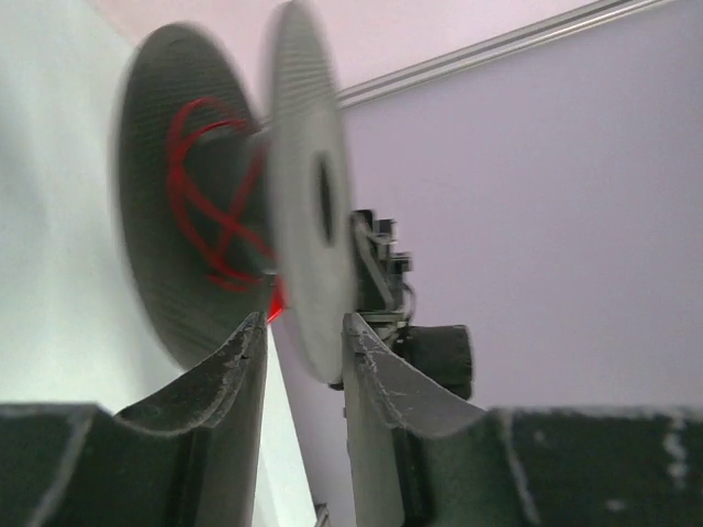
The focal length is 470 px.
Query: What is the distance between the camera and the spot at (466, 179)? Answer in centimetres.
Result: Depth: 89.9 centimetres.
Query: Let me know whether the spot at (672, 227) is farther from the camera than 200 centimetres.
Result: nope
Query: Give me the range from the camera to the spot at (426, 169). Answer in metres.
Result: Its depth is about 0.910 metres.
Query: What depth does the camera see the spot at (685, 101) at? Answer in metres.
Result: About 0.875 metres from the camera.
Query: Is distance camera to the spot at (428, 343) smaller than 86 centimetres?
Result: yep
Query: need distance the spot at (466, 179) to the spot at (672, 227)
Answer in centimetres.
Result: About 35.1 centimetres.
